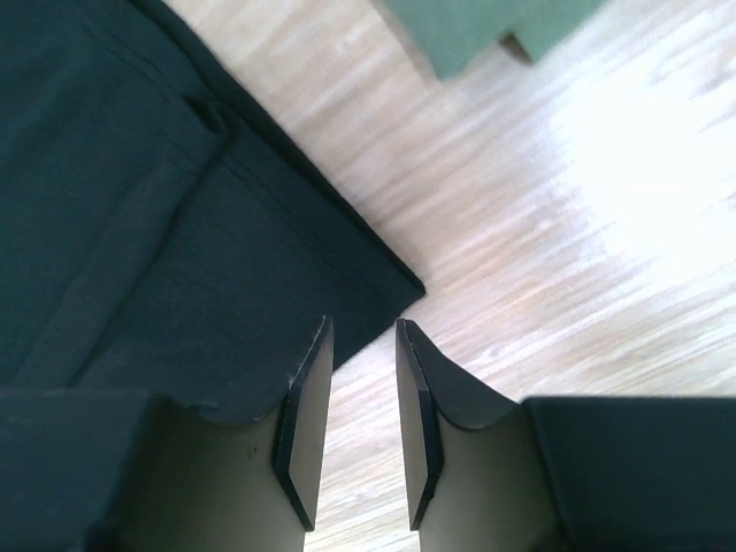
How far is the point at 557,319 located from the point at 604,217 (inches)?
about 1.7 inches

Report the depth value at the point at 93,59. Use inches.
about 7.3 inches

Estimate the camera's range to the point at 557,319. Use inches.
about 7.1 inches

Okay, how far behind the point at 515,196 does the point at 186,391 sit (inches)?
about 2.3 inches

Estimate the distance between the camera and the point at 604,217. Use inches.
about 6.5 inches

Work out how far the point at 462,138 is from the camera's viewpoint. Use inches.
about 6.6 inches

